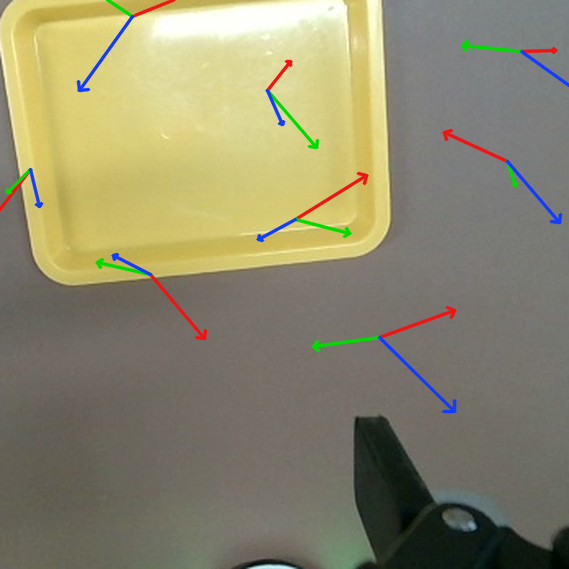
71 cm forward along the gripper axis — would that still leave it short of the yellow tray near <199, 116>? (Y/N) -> N
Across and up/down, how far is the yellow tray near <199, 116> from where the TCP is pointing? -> Right 0.5 cm / up 8.7 cm
